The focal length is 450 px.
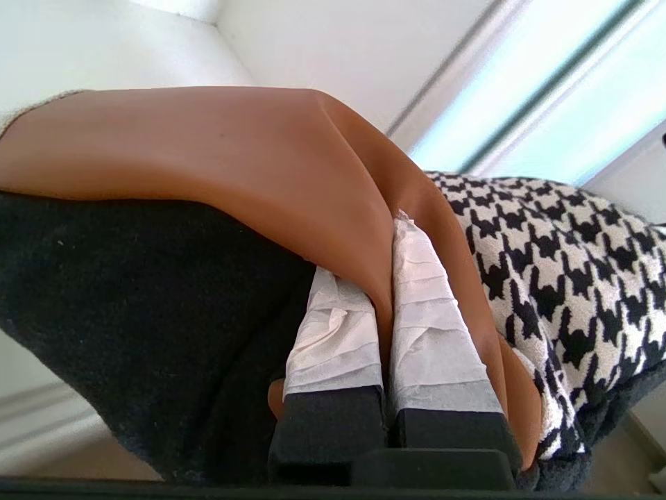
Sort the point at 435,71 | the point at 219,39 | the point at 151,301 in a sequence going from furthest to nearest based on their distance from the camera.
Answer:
the point at 219,39, the point at 435,71, the point at 151,301

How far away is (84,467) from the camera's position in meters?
0.754

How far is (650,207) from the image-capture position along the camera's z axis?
1.745m

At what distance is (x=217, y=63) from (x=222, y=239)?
0.823m

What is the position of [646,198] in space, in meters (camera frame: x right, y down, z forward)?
(1.222, -0.201, 1.759)

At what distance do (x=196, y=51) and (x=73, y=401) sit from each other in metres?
0.683

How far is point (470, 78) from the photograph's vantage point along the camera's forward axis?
599mm

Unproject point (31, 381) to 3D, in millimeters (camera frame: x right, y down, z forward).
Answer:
(-539, 235, 795)

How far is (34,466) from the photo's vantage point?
715mm

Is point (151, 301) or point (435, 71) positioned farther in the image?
point (435, 71)

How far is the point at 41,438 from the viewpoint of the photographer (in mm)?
747

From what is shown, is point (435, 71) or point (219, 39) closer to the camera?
point (435, 71)

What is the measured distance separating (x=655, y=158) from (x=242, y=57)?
1.626 m

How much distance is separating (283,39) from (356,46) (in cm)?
16.2

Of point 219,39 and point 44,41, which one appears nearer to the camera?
point 44,41

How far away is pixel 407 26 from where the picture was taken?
0.645 metres

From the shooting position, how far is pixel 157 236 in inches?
5.42

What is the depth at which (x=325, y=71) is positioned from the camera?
2.489 feet

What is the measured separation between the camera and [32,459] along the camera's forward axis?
0.721 m

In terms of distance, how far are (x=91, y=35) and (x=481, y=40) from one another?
0.603m

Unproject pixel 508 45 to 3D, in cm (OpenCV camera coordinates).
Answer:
(22.4, -26.0, 57.9)

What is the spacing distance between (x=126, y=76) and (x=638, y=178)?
184.7 centimetres

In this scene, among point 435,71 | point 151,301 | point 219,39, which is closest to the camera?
point 151,301
